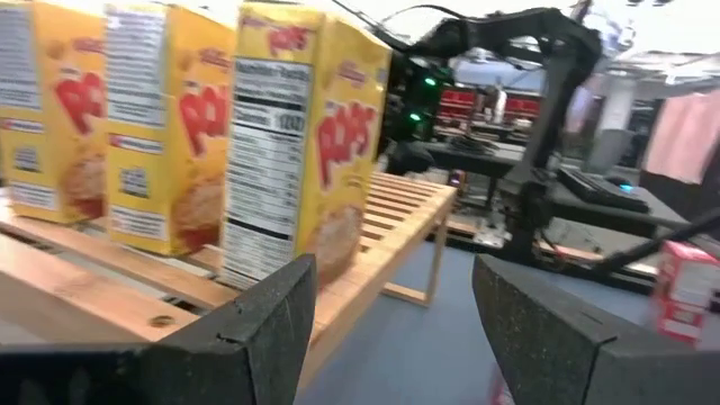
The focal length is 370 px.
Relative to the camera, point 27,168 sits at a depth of 0.20 m.
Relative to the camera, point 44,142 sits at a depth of 0.20 m.
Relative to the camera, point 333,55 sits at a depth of 0.14 m.
